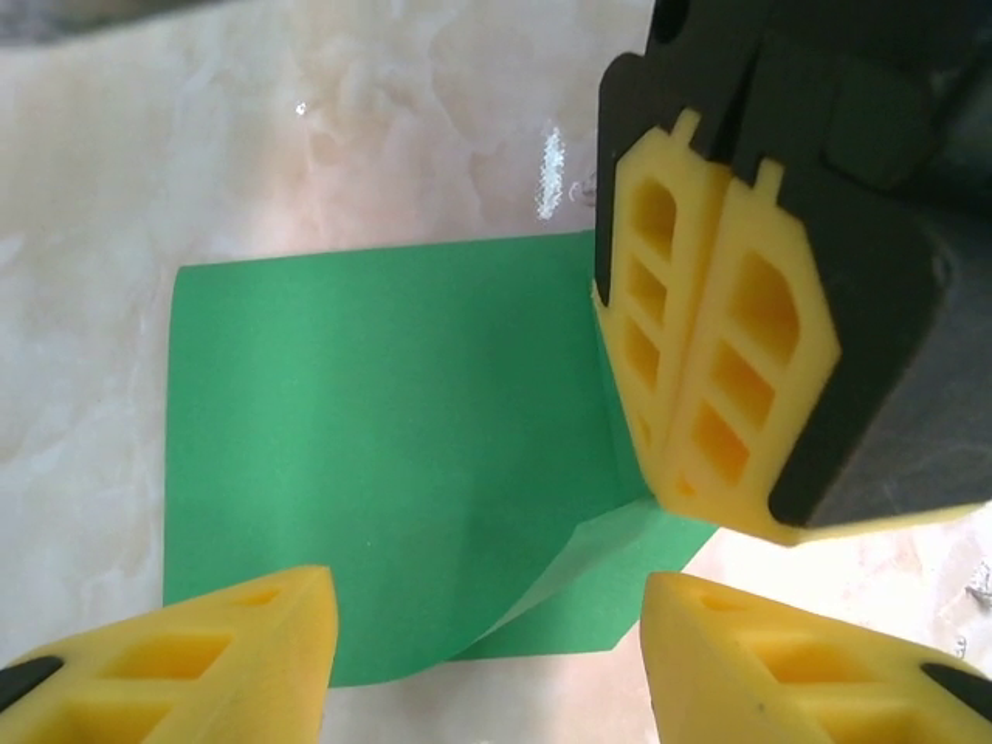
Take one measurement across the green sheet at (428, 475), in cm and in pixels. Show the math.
Physical size ≈ 9.5 cm
Opposite edges: (408, 248), (445, 659)
Apparent size = √((445 - 408)² + (659 - 248)²) = 413 px
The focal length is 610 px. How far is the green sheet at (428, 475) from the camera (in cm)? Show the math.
Depth = focal length × physical size / apparent size = 610 × 9.5 / 413 = 14.0 cm
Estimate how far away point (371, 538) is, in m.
0.139
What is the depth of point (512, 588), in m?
0.137
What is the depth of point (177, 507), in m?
0.141
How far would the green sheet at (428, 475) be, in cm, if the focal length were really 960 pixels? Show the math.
Depth = focal length × physical size / apparent size = 960 × 9.5 / 413 = 22.1 cm
